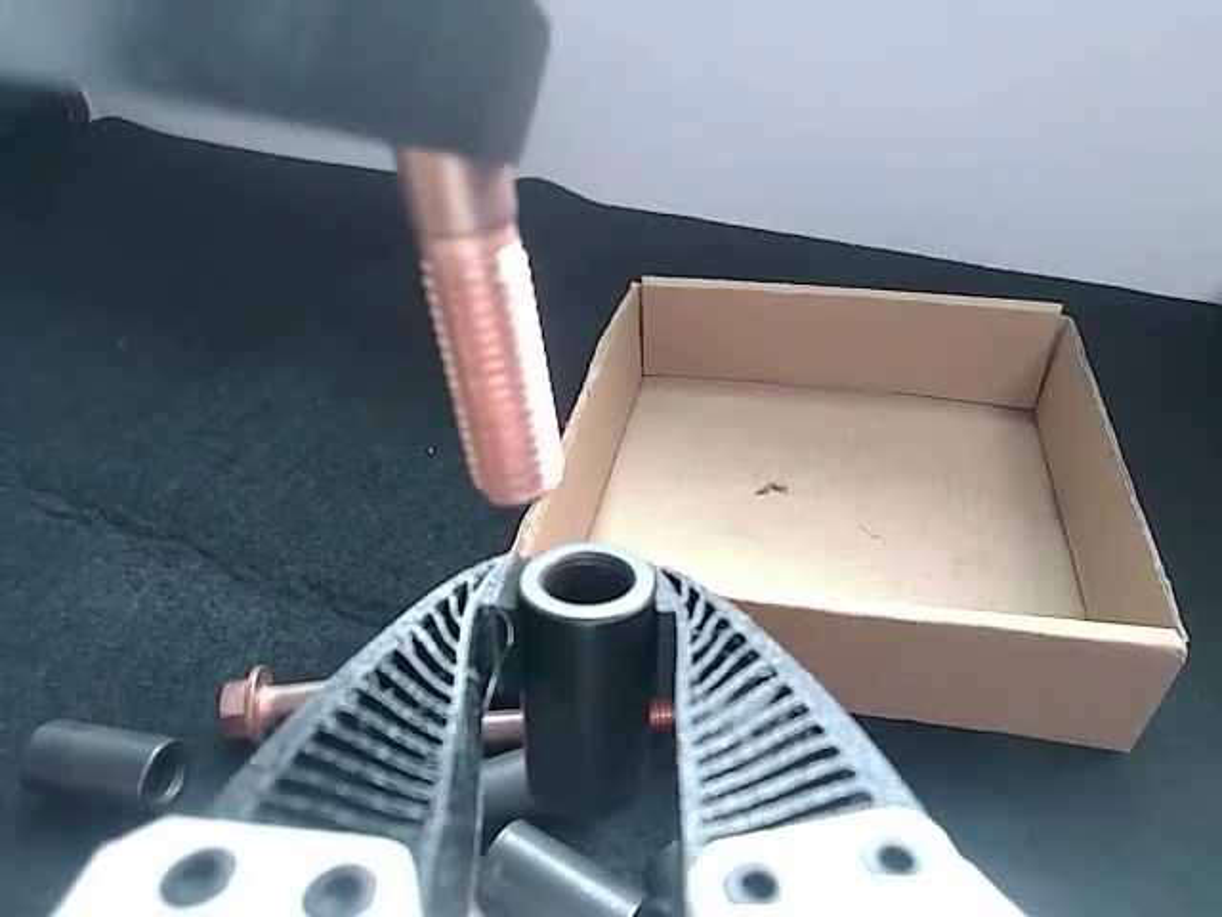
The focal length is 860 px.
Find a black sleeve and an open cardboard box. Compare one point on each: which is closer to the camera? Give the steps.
Black sleeve: at (587, 669), depth: about 11.6 cm
Open cardboard box: at (841, 461), depth: about 31.3 cm
Depths: 11.6 < 31.3
Answer: black sleeve
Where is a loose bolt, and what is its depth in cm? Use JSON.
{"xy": [258, 702], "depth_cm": 22.8}
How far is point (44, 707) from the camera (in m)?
0.250
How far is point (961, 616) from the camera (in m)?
0.203
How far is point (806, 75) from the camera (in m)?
0.401
